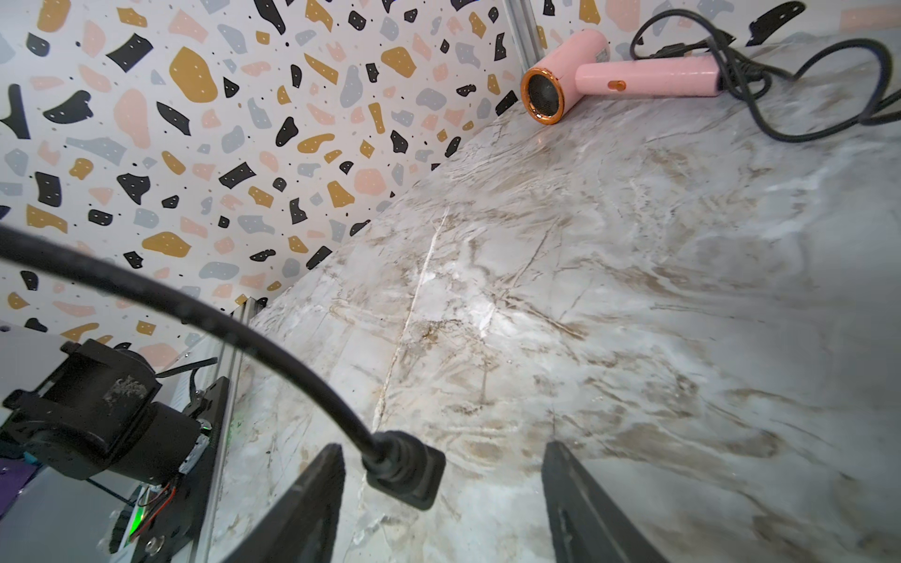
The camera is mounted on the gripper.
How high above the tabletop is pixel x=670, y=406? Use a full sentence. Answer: Measured up from the tabletop, pixel x=670, y=406 is at 0 millimeters.
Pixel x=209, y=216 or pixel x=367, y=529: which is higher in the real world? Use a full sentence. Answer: Of pixel x=209, y=216 and pixel x=367, y=529, pixel x=209, y=216 is higher.
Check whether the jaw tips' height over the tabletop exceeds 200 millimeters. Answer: nope
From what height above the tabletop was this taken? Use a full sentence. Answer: The camera is 196 millimeters above the tabletop.
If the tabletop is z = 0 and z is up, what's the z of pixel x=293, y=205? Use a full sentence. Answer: Pixel x=293, y=205 is 78 millimeters above the tabletop.
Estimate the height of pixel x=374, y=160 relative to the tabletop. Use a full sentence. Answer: Measured up from the tabletop, pixel x=374, y=160 is at 53 millimeters.
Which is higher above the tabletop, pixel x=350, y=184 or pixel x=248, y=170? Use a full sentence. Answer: The one that's higher is pixel x=248, y=170.
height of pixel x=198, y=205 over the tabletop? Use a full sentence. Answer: Pixel x=198, y=205 is 165 millimeters above the tabletop.
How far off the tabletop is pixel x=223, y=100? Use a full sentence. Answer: Relative to the tabletop, the height of pixel x=223, y=100 is 253 millimeters.
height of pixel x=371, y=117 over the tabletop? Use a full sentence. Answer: Measured up from the tabletop, pixel x=371, y=117 is at 112 millimeters.
